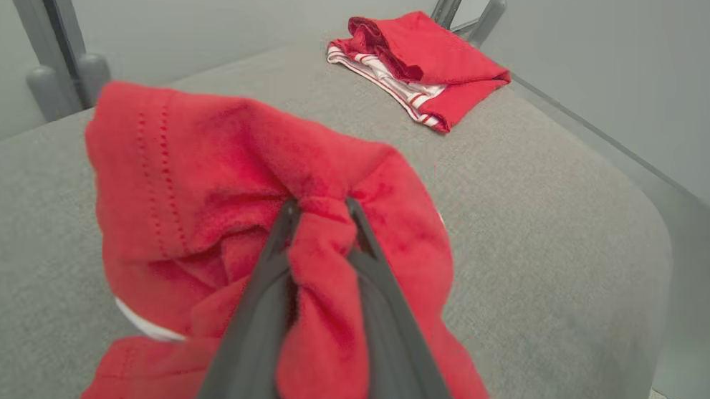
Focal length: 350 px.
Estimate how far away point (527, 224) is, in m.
0.321
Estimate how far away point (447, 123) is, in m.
0.365
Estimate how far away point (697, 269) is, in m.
0.881
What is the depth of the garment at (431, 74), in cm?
42.4
